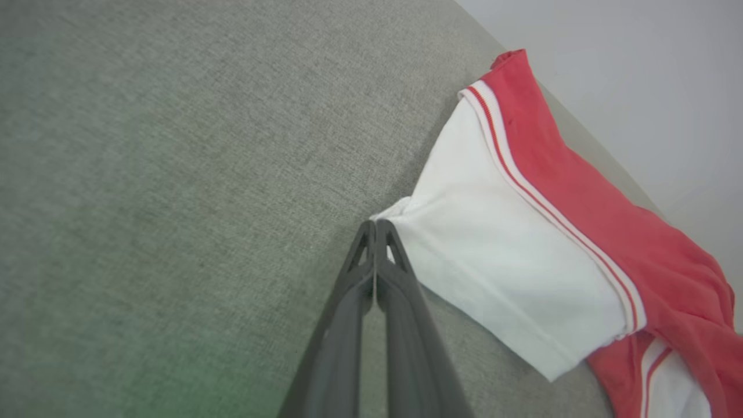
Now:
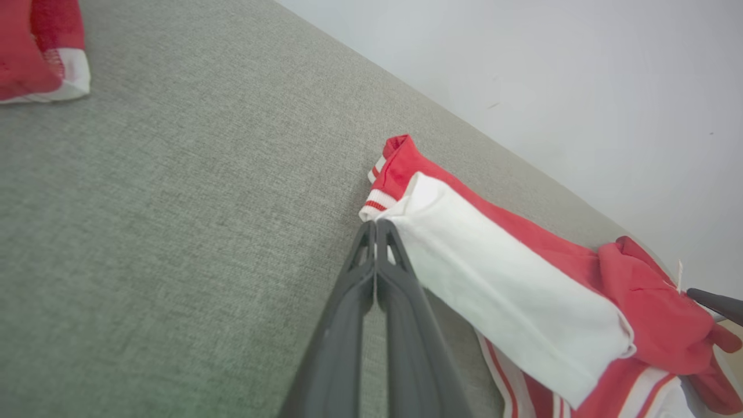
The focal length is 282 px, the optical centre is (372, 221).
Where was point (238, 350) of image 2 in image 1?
[381, 189]
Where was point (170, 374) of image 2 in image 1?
[337, 189]
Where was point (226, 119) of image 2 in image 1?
[362, 16]
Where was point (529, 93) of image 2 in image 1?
[605, 64]
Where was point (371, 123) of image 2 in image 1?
[469, 52]
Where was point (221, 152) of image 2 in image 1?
[361, 40]
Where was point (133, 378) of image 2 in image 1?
[312, 184]
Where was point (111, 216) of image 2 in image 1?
[290, 65]
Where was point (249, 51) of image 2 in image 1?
out of view
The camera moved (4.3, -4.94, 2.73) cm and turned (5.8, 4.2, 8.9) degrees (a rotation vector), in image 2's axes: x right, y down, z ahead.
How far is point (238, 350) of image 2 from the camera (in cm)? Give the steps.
Match in image 1: (381, 189)
Lens distortion: small
With the camera's turn undone = (381, 189) rotated by (-5.8, -4.2, -8.9) degrees = (358, 218)
Shift in y = 218 - 350 = -132 px
Pixels from centre = 218 - 221 = -3 px
Depth = (focal length * move down - pixels from centre * move ahead) / shift = (282 * (-4.94) - (-3) * 2.73) / (-132) = (-1393.08 - (-8.19)) / (-132) = -1384.89 / (-132) = 10.5 cm
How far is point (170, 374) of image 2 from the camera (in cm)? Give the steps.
Match in image 1: (337, 189)
Lens distortion: too large to triangulate
Depth: about 9.0 cm
